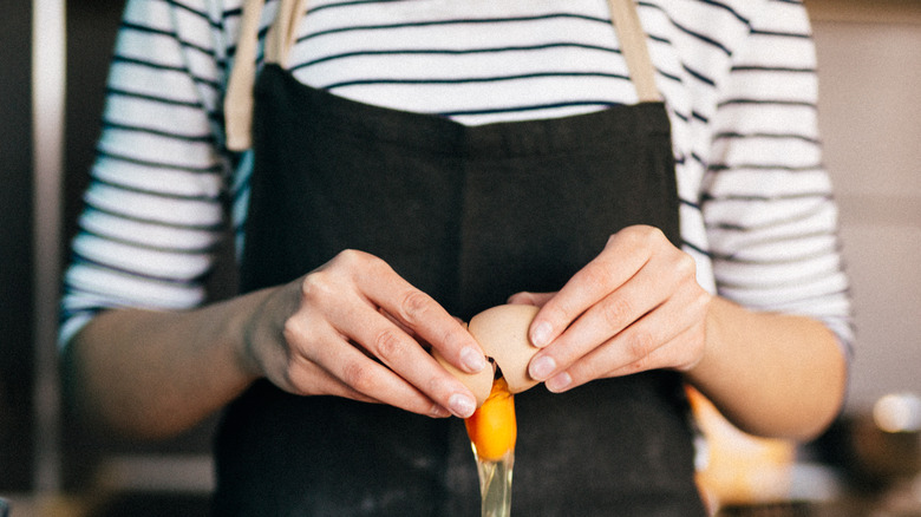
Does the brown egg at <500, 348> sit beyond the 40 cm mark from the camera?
yes
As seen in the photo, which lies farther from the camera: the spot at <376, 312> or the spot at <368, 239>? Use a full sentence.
As for the spot at <376, 312> and the spot at <368, 239>, the farther away is the spot at <368, 239>.
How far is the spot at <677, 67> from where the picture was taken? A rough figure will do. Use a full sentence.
The camera is separated from the spot at <677, 67> by 77 cm.
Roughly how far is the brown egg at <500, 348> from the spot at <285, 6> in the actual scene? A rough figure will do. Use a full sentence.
The actual distance between the brown egg at <500, 348> and the spot at <285, 6> is close to 30 cm.
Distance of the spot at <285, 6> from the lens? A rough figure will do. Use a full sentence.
From the viewpoint of this photo, the spot at <285, 6> is 74 cm away.
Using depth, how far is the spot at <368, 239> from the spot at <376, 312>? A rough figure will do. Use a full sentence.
The distance of the spot at <368, 239> from the spot at <376, 312> is about 12 cm.
